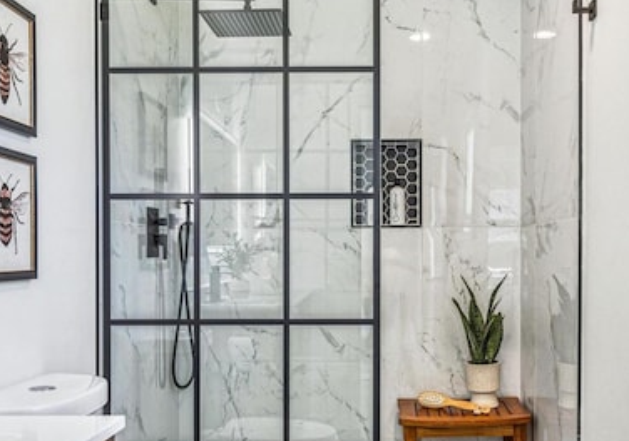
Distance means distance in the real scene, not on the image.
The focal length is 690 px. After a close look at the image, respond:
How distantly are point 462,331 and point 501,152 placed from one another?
2.39 feet

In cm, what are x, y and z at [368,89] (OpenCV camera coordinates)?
(16, -38, 202)

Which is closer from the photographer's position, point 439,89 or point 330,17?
point 330,17

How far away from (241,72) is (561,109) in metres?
0.98

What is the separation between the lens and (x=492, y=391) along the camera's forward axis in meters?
2.49

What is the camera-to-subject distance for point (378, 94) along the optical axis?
200cm

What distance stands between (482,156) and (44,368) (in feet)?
5.83

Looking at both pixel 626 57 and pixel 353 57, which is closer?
pixel 626 57

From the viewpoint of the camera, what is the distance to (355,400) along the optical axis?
198 centimetres

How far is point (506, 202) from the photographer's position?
2.71 m

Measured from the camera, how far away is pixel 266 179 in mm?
2000

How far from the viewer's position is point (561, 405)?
2.02m

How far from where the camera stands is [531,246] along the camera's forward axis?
8.24 ft

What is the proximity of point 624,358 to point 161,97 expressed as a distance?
4.72ft

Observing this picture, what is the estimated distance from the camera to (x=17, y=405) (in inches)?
54.0

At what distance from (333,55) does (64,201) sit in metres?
0.84

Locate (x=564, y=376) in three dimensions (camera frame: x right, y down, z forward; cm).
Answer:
(76, 47, 199)

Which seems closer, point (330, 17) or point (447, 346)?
point (330, 17)

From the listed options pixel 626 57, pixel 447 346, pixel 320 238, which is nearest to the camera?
pixel 626 57

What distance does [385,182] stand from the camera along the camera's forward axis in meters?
2.72

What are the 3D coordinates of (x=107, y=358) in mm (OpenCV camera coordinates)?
(-598, 404, 2024)

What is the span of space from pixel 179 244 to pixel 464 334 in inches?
48.5

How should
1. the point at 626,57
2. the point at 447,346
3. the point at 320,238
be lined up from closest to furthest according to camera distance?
the point at 626,57 → the point at 320,238 → the point at 447,346
